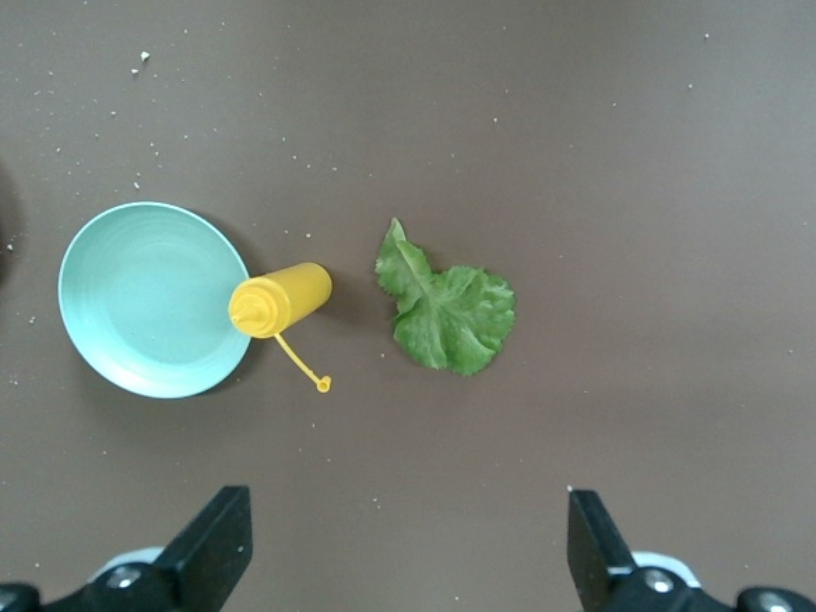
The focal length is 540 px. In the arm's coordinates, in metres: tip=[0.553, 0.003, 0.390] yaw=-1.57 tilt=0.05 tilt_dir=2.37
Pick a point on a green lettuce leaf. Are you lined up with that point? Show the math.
Green lettuce leaf: pixel (454, 320)
Spot straight below the gripper: (450, 306)
Offset right in the picture ≈ 0.004 m
Offset up in the picture ≈ -0.015 m
Picture right, in the arm's axes = (cos(yaw), sin(yaw)) = (cos(-1.57), sin(-1.57)) = (0.001, -1.000)
Picture up, in the arm's axes = (-sin(yaw), cos(yaw)) = (1.000, 0.001)
Move = offset right · picture right + offset up · picture up = 0.004 · (0.001, -1.000) + (-0.015) · (1.000, 0.001) = (-0.015, -0.004) m
New position = tip + move = (0.553, 0.003) + (-0.015, -0.004) = (0.538, -0.001) m
Distance to move = √((-0.015)² + (-0.004)²) = 0.016 m
Lined up (within 0.02 m)? 0.016 < 0.02, so yes
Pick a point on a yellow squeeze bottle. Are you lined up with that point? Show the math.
Yellow squeeze bottle: pixel (271, 302)
Spot straight below the gripper: (450, 306)
Offset right in the picture ≈ -0.129 m
Offset up in the picture ≈ 0.026 m
Picture right, in the arm's axes = (cos(yaw), sin(yaw)) = (cos(-1.57), sin(-1.57)) = (0.001, -1.000)
Picture up, in the arm's axes = (-sin(yaw), cos(yaw)) = (1.000, 0.001)
Move = offset right · picture right + offset up · picture up = -0.129 · (0.001, -1.000) + 0.026 · (1.000, 0.001) = (0.026, 0.129) m
New position = tip + move = (0.553, 0.003) + (0.026, 0.129) = (0.579, 0.132) m
Distance to move = √(0.026² + 0.129²) = 0.132 m
Lined up (within 0.02 m)? 0.132 ≥ 0.02, so no
